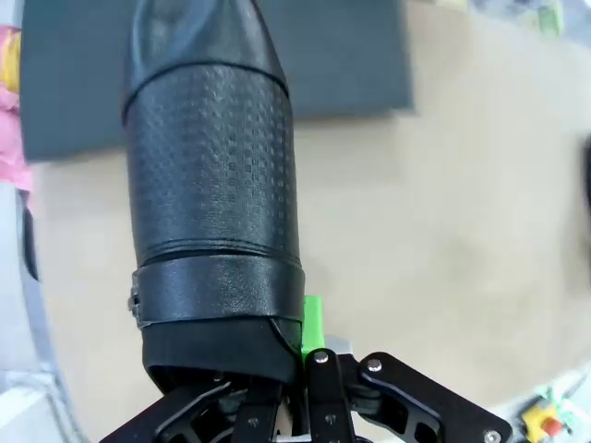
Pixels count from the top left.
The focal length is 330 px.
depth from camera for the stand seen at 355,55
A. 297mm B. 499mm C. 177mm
A
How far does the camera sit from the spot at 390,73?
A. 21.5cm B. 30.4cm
B
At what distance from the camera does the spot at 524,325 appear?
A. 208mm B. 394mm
B
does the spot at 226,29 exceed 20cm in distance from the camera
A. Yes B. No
B
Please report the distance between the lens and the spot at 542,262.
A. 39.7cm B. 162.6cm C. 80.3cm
A
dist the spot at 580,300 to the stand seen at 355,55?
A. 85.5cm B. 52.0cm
B
